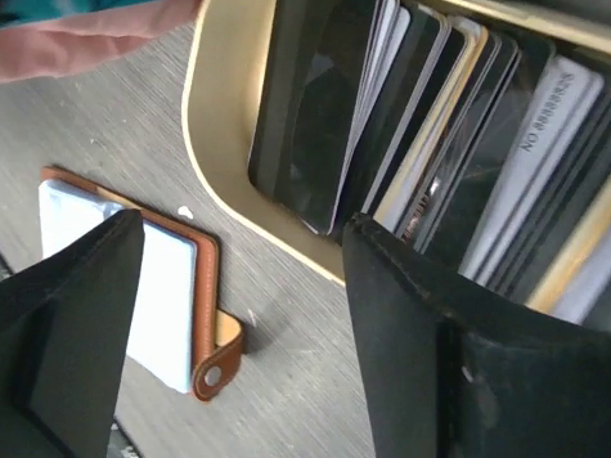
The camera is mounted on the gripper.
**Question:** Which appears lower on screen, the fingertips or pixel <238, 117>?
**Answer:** The fingertips.

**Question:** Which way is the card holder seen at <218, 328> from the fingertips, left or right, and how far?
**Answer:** 14 mm to the left.

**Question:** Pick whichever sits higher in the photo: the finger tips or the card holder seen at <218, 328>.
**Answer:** The finger tips.

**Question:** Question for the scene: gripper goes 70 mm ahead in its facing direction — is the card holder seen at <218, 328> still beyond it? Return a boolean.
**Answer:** False

